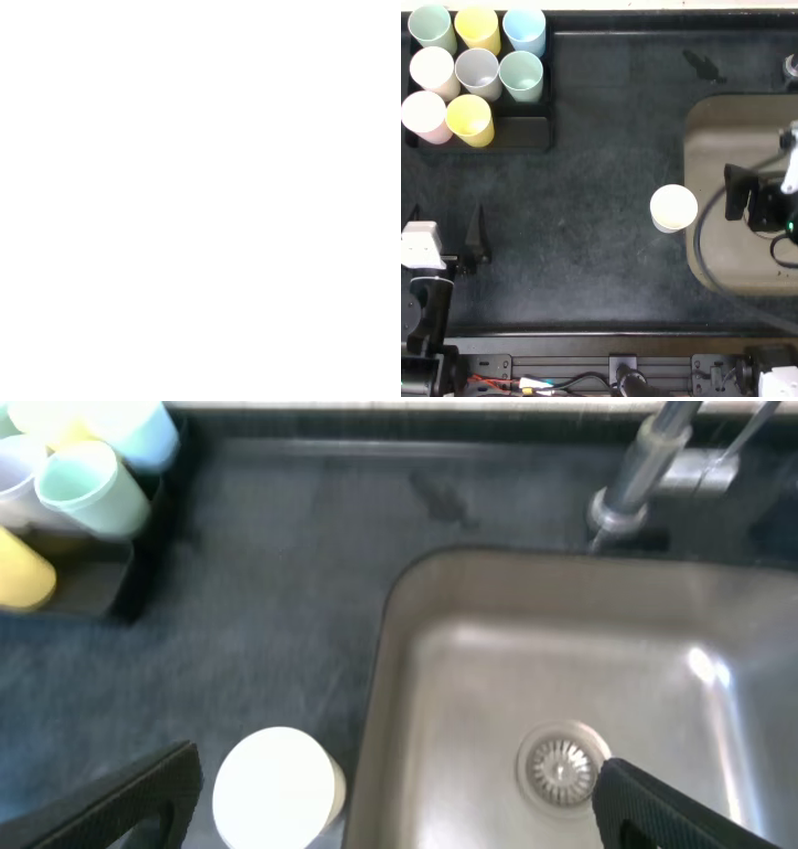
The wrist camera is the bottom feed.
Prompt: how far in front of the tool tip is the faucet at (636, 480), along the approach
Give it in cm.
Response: Approx. 30.5 centimetres.

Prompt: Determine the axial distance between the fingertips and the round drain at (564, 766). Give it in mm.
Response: Approx. 270 millimetres.

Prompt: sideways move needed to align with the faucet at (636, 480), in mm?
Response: Right by 202 millimetres.

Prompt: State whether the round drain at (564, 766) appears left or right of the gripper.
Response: Right.

